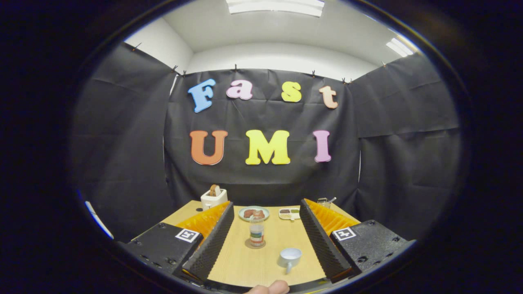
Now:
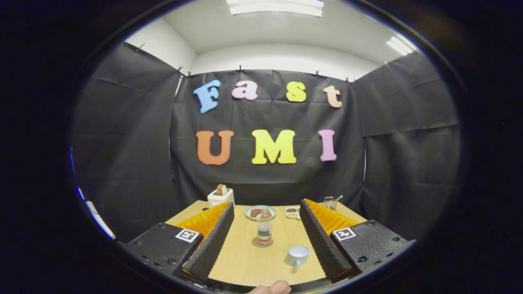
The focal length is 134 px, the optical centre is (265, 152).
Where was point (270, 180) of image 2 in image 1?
[263, 180]
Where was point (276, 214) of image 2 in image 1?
[270, 215]
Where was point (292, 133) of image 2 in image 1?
[287, 133]
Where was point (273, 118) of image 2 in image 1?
[268, 118]
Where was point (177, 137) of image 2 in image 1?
[171, 137]
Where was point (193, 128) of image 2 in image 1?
[186, 128]
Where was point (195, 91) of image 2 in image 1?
[190, 90]
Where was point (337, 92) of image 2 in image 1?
[333, 93]
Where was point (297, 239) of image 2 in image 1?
[289, 240]
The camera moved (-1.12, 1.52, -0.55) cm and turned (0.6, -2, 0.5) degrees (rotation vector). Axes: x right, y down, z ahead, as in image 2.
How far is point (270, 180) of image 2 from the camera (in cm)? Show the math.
Same point in image 1: (263, 180)
Lens distortion: too large to triangulate
Depth ≈ 99.0 cm
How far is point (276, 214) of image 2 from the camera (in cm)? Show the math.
Same point in image 1: (270, 215)
Lens distortion: too large to triangulate
Depth ≈ 76.2 cm
